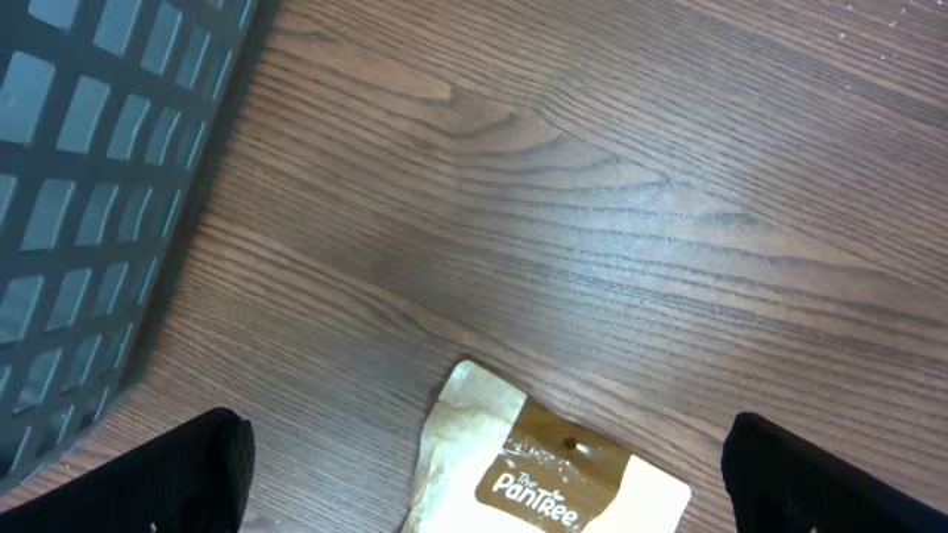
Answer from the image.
<question>is the packet at pixel (519, 473) left of the jaws
a: Yes b: No</question>
<answer>b: No</answer>
<question>For the gripper to line up with the packet at pixel (519, 473), what vertical move in the gripper's own frame is needed?
a: down: 14.4 cm b: up: 14.4 cm</question>
<answer>a: down: 14.4 cm</answer>
<question>Quick check: fingertips to the packet at pixel (519, 473), along the approach axis, how far?
a: 20.8 cm b: 11.5 cm</question>
<answer>b: 11.5 cm</answer>
